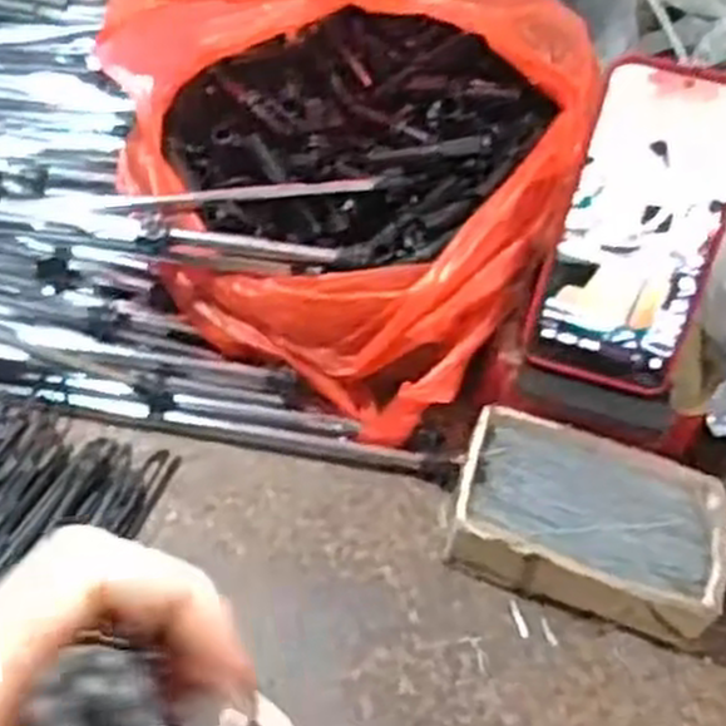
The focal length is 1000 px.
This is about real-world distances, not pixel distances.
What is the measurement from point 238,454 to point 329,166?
17.7cm

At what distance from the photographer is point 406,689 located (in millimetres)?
482

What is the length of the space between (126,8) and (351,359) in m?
0.23

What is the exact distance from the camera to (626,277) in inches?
21.12

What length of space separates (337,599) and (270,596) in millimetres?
35

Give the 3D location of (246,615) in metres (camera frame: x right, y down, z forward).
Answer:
(-0.058, 0.122, 0.489)

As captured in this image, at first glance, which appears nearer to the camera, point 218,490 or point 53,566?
point 53,566

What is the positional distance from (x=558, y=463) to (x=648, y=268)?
113mm

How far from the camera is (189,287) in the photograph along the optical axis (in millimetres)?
577

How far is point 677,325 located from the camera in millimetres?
541

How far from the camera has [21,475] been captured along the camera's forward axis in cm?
49.4

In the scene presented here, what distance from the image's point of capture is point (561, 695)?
1.610 feet

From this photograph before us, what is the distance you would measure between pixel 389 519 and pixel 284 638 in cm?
9.2

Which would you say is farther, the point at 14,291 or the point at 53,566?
the point at 14,291

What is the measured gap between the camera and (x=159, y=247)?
527mm

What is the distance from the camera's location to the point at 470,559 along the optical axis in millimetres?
513

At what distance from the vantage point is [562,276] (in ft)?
1.78

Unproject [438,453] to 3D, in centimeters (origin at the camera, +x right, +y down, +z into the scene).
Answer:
(3.9, 4.9, 56.2)

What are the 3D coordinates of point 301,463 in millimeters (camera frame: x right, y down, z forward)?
(-36, 56, 563)

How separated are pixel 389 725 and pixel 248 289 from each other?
9.18 inches
